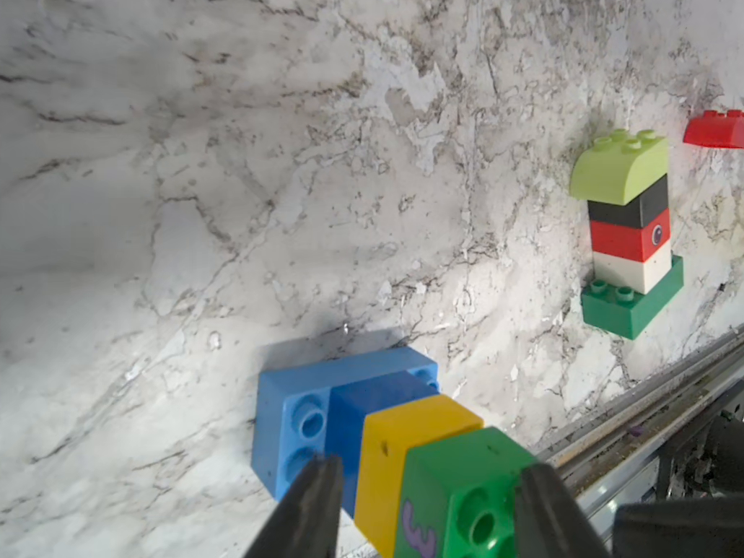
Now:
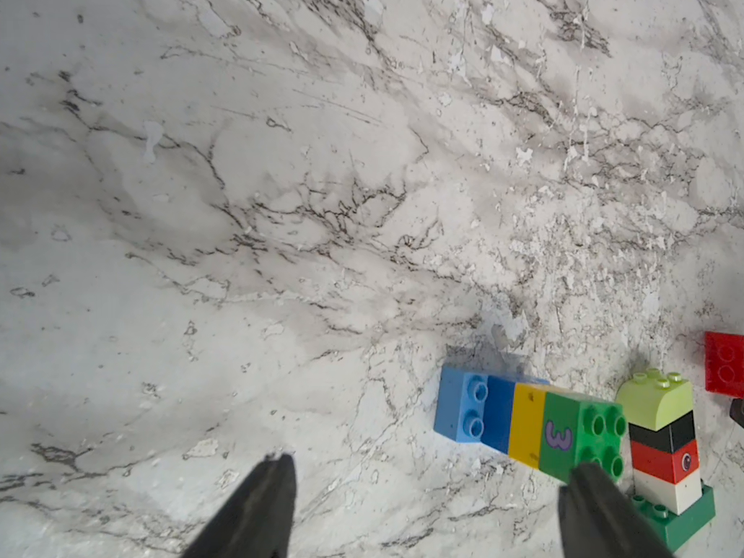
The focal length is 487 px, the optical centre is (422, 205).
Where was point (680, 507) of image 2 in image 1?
[647, 286]
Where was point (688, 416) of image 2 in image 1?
[661, 182]
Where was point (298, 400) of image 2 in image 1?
[5, 260]
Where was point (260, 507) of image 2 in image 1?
on the gripper
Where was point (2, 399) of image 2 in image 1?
out of view
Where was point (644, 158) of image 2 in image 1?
out of view
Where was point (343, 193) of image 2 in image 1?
out of view
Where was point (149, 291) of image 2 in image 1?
out of view
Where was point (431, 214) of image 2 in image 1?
out of view
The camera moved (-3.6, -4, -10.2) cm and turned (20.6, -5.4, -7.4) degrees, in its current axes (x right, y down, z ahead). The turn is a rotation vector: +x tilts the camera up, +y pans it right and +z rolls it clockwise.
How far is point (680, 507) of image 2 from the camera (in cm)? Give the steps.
In image 1: (647, 286)
Lens distortion: small, but non-square pixels can throw off triangulation
Depth by eye ≈ 32.3 cm
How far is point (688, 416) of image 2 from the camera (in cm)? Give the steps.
In image 1: (661, 182)
Lens distortion: small, but non-square pixels can throw off triangulation
Depth by eye ≈ 33.6 cm
